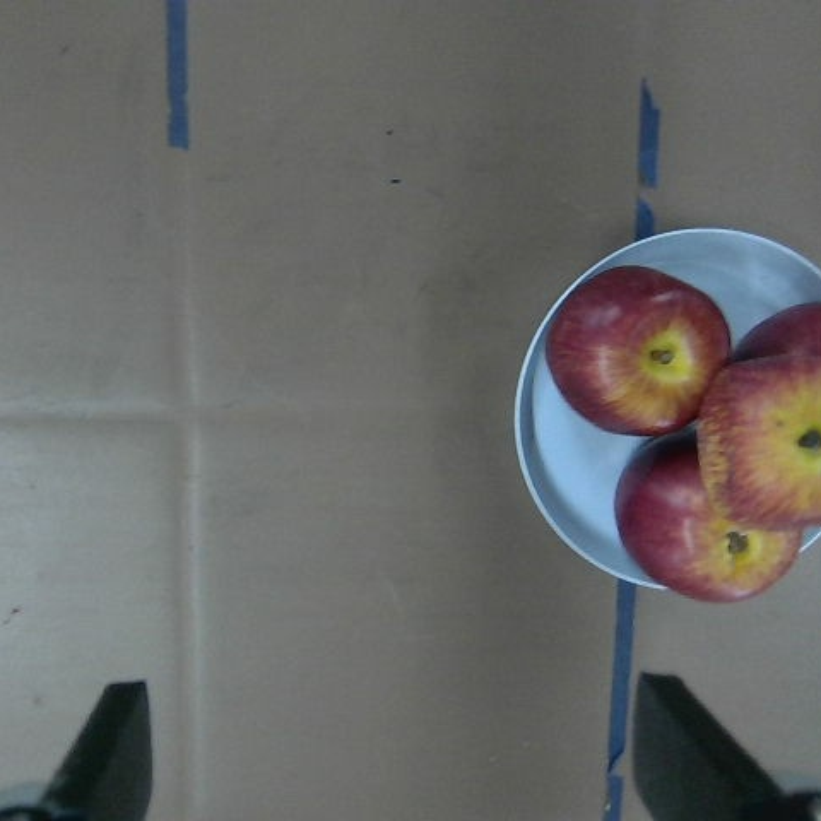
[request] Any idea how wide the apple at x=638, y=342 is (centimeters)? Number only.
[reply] 6.9
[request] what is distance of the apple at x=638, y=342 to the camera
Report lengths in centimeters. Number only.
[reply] 33.3
